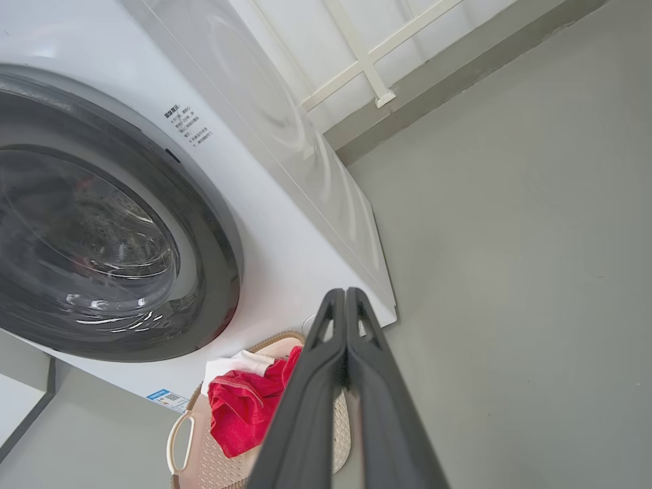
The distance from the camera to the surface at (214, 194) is 16.7 inches.
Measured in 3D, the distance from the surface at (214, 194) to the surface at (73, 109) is 6.2 inches.
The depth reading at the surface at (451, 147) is 36.9 inches.
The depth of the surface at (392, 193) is 37.8 inches.
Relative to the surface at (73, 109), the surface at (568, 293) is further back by 5.6 inches.
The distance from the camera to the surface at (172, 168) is 14.5 inches.
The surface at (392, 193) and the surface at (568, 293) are 21.9 inches apart.
